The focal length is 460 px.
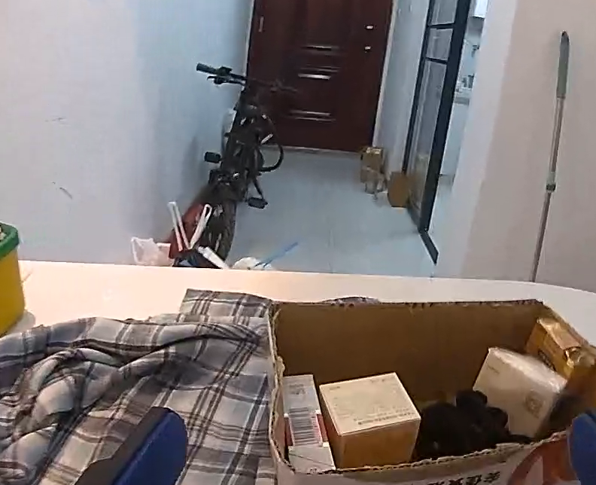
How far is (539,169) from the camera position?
4.816 feet

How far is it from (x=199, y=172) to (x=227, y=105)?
34.57 inches

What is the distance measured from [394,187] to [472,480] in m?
3.035

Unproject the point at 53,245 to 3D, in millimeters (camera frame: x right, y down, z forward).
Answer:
(-653, -2, 1108)

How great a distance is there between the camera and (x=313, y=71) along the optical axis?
12.994 feet

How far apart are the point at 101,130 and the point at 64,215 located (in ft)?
1.063

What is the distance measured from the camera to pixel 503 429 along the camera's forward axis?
24.4cm

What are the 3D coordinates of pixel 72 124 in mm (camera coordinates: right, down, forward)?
(-635, -329, 1150)

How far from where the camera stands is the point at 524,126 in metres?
1.416

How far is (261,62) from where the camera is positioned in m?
3.936

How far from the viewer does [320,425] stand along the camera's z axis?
0.799 feet

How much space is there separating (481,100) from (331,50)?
2.648 m

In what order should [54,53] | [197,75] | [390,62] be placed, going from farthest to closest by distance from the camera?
1. [390,62]
2. [197,75]
3. [54,53]

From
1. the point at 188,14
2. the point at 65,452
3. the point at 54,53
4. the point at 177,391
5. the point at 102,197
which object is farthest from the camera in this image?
the point at 188,14

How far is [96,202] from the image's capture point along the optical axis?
4.509 ft

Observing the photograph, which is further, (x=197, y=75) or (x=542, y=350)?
(x=197, y=75)

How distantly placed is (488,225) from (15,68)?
5.067ft

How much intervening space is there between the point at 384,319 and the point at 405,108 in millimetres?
3226

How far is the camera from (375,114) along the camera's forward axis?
409.0 cm

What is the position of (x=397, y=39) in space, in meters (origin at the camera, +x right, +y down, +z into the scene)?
(0.768, -1.701, 3.532)

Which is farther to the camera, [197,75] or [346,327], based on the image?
[197,75]

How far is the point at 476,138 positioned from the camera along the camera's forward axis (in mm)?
1597

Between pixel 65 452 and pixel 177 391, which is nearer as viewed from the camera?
pixel 65 452
